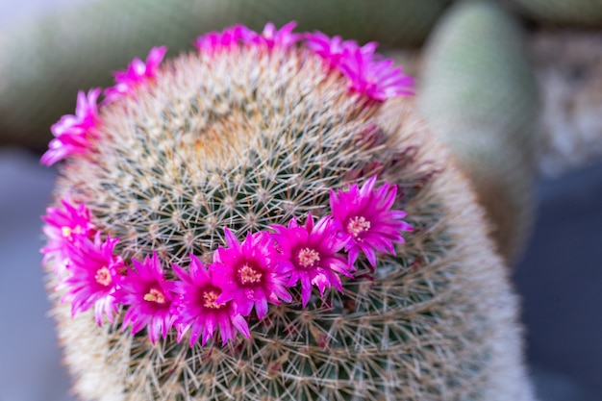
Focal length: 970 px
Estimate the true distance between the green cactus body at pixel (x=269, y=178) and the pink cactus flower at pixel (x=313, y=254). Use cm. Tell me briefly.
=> Straight line: 2.2 centimeters.
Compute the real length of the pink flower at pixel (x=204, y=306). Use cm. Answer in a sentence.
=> It's about 1.8 centimeters long.
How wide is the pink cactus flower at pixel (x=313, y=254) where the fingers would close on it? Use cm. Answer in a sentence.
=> That'd be about 1.7 centimeters.
